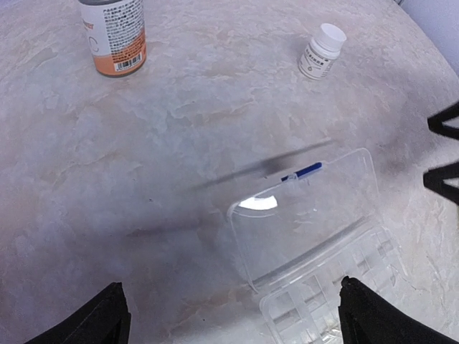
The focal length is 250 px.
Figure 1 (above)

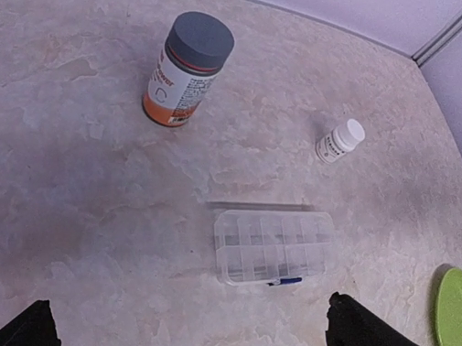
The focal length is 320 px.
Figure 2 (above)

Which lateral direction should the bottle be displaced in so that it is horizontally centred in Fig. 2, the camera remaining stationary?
left
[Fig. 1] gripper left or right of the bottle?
left
